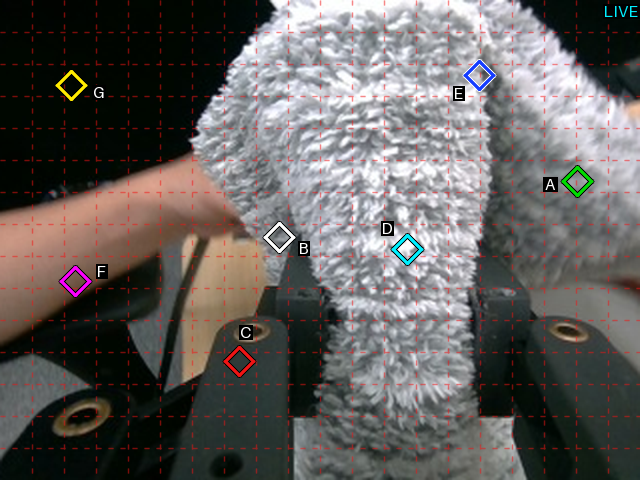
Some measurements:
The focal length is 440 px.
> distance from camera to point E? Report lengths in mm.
76mm
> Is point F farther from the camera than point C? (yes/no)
yes
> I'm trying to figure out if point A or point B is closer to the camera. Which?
point A
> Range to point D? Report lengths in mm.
76mm
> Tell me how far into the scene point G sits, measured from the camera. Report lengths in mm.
1033mm
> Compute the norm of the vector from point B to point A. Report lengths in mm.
61mm
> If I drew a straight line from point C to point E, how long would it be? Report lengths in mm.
63mm
